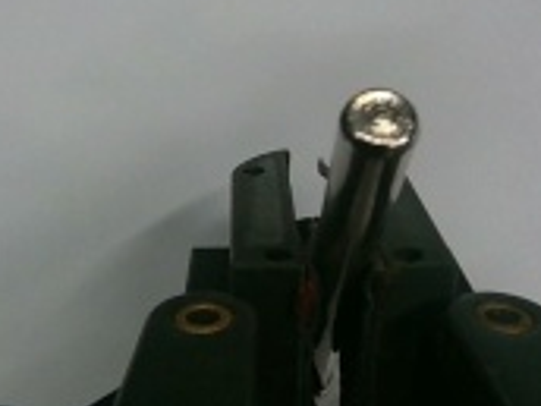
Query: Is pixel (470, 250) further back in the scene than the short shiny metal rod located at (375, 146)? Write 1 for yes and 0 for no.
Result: 1
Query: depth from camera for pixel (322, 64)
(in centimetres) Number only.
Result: 14.0
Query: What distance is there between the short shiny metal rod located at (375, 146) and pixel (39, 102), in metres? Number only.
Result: 0.088
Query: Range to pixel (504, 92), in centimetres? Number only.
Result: 13.8
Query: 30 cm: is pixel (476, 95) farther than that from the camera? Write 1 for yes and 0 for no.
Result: 0
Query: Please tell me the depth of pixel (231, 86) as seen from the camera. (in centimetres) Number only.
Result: 13.6
